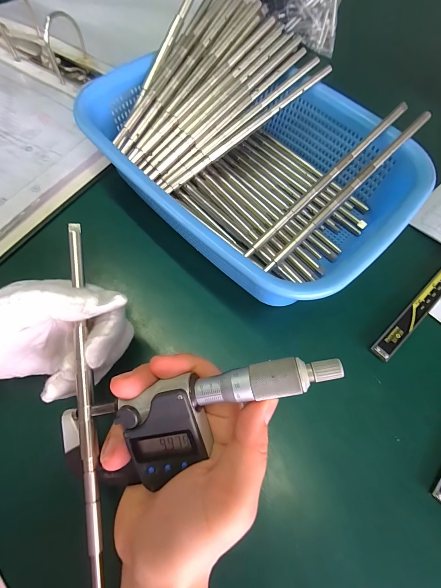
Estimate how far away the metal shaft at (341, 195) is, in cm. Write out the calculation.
Opposite edges: (264, 270), (430, 112)
Physical size ≈ 19.3 cm
Apparent size = √((430 - 264)² + (270 - 112)²) = 229 px
Focal length ≈ 290 px
Distance from the camera = focal length × physical size / apparent size = 290 × 19.3 / 229 = 24.4 cm
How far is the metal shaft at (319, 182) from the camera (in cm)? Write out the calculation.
Opposite edges: (245, 256), (405, 104)
Physical size ≈ 19.1 cm
Apparent size = √((405 - 245)² + (256 - 104)²) = 221 px
Distance from the camera = focal length × physical size / apparent size = 290 × 19.1 / 221 = 25.1 cm
